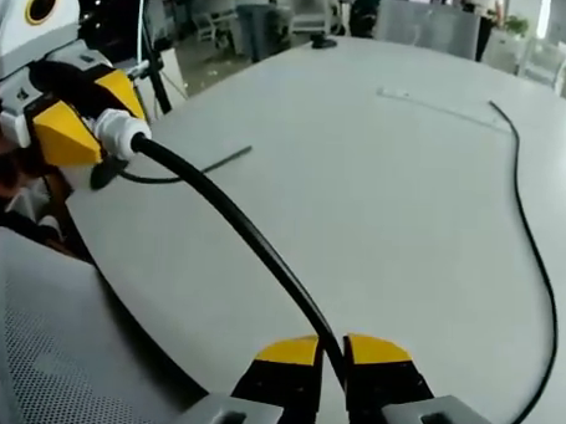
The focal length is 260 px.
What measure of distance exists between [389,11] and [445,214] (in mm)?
1044

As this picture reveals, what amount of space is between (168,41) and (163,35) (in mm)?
191

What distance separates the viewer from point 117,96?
110 millimetres

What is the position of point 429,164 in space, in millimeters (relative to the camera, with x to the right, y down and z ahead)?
(205, -67, 326)

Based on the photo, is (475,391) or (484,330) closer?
(475,391)

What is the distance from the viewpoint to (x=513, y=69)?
183.9 cm

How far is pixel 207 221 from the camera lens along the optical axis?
318 mm

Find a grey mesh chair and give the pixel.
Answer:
(52,397)

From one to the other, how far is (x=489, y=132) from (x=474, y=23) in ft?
2.436

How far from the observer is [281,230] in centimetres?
29.0

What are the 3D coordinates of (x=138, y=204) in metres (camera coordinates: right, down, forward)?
(-0.226, -0.011, 0.368)

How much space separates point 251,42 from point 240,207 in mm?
3722

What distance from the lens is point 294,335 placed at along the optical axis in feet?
0.685

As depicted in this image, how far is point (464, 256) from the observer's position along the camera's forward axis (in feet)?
0.731

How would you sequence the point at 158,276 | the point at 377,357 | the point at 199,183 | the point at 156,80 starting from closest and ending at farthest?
1. the point at 377,357
2. the point at 199,183
3. the point at 158,276
4. the point at 156,80

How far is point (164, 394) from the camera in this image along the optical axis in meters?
0.185

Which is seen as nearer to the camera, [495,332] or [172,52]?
[495,332]

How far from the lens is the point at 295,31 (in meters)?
2.584
